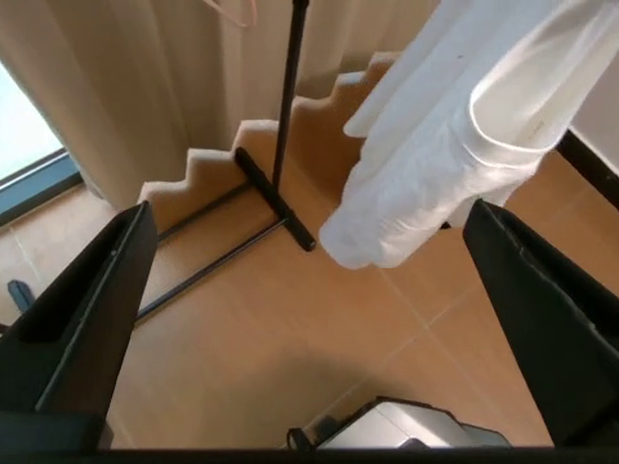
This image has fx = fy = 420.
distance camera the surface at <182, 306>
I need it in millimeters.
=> 1242 millimeters.
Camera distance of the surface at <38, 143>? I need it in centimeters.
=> 119 centimeters.
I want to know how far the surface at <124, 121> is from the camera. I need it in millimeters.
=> 971 millimeters.
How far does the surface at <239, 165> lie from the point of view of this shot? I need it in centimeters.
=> 140 centimeters.
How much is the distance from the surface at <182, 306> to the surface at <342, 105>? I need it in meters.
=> 0.90 meters.
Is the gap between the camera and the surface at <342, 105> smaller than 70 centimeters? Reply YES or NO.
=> NO.
